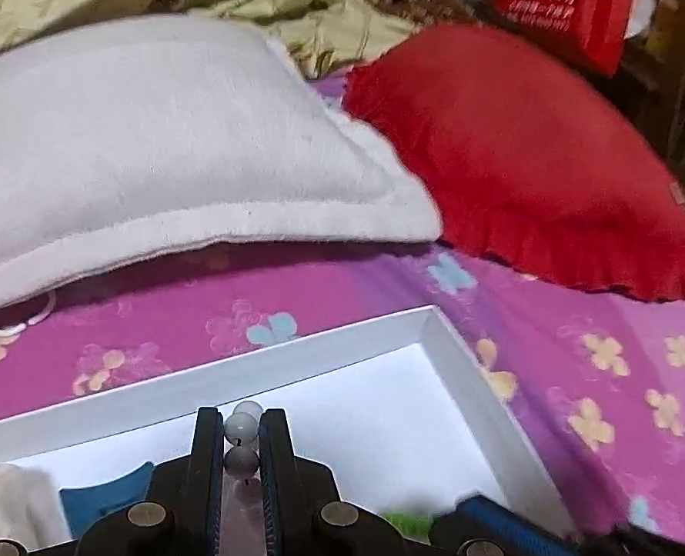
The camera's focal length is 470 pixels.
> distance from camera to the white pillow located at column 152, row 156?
I'd say 0.254 m.
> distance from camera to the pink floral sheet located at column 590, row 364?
I'd say 0.303 m.
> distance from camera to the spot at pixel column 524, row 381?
I'd say 0.280 m.
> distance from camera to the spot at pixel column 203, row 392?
I'd say 0.233 m.
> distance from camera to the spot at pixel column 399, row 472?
I'd say 0.235 m.
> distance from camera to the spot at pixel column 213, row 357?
I'd say 0.267 m.
